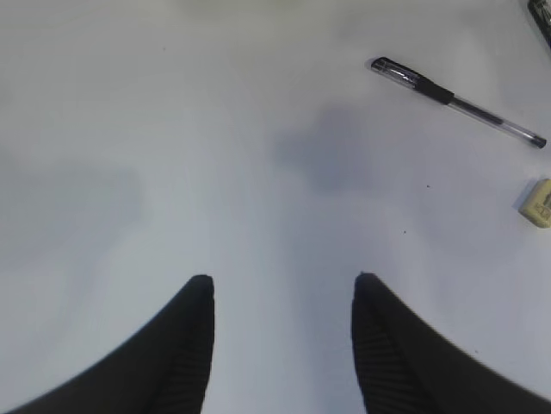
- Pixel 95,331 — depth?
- 29.3 cm
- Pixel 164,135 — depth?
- 31.7 cm
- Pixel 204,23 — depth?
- 33.1 cm
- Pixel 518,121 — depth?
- 34.2 cm
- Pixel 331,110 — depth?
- 33.0 cm
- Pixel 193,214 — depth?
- 31.0 cm
